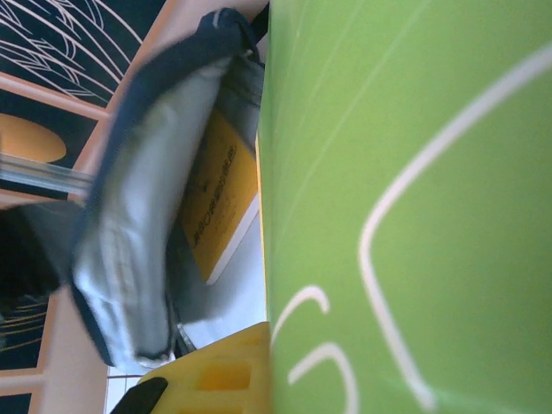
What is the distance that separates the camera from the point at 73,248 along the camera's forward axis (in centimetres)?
23.3

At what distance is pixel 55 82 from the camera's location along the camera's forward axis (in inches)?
22.05

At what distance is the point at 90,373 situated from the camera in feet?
2.261

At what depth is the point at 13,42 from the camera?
0.490 metres

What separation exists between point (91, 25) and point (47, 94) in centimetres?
18.0

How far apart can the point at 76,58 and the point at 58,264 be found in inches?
16.30

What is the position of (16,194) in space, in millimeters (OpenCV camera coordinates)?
(-552, -26, 740)

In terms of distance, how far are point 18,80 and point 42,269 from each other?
471 millimetres

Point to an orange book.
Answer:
[221, 203]

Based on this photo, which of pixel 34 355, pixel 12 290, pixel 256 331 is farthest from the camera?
pixel 34 355

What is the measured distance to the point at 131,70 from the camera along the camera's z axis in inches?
21.53

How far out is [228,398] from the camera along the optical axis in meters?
0.058

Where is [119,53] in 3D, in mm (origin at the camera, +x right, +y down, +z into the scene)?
(-231, -226, 516)

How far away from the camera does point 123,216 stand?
246mm

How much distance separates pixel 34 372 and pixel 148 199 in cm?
62.4

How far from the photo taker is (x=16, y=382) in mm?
632

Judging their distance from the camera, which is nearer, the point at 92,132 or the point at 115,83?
the point at 115,83

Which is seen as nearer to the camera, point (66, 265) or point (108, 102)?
point (66, 265)
